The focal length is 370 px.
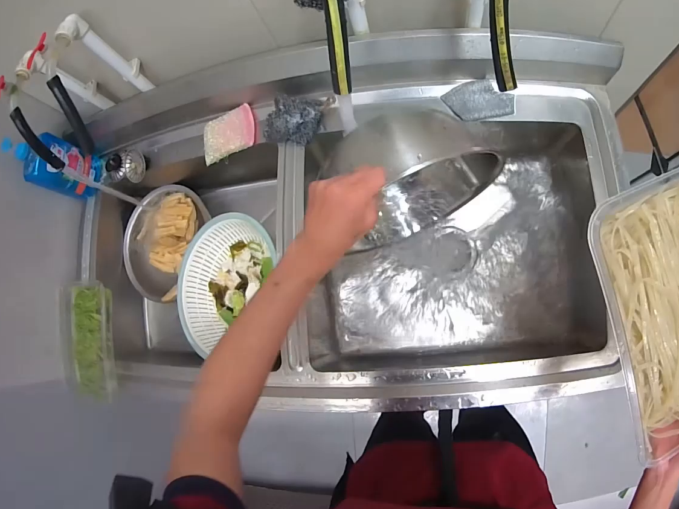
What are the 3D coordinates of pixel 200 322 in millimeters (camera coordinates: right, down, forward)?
(-313, 145, 773)

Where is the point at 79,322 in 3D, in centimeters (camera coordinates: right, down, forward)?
(-62.4, 14.4, 70.4)

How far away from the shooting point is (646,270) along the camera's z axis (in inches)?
10.61

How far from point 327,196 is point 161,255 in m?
0.627

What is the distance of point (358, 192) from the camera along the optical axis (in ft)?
1.128

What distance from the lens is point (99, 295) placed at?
0.683m

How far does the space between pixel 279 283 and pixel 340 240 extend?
2.86 inches

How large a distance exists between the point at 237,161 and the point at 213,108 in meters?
0.207

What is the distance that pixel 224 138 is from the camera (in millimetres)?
658

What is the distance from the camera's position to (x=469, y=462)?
0.404 m

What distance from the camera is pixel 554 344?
0.665m

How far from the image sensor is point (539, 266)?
67.3cm

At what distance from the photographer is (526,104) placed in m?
0.586

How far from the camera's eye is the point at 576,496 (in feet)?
3.424

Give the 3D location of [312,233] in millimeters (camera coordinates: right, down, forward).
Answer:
(-27, -21, 365)

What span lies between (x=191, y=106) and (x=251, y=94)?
0.131 meters

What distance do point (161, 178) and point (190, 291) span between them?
0.948ft

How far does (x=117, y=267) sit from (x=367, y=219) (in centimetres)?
78.6
